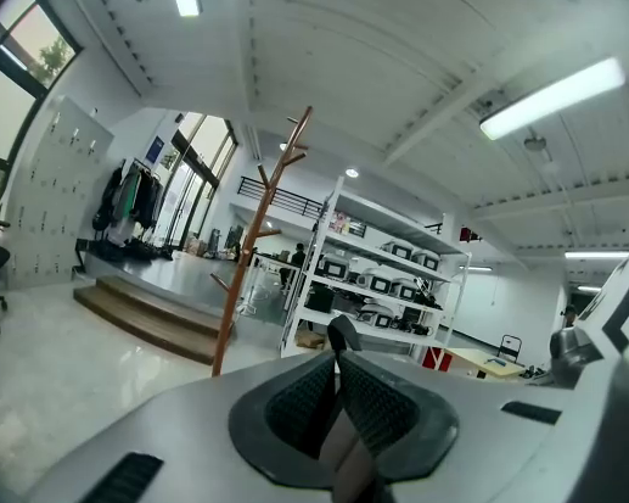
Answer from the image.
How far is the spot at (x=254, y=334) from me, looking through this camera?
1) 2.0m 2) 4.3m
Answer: 1
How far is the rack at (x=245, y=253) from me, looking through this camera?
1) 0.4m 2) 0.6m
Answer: 2
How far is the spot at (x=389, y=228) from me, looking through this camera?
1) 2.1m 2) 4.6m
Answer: 1
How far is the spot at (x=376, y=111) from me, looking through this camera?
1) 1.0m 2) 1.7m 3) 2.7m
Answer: 2
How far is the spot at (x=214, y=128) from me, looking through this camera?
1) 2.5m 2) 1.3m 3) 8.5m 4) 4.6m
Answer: 4
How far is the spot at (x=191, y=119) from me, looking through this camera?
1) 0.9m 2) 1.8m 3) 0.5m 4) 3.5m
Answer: 4
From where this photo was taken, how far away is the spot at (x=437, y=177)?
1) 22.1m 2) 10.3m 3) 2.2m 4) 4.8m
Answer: 3
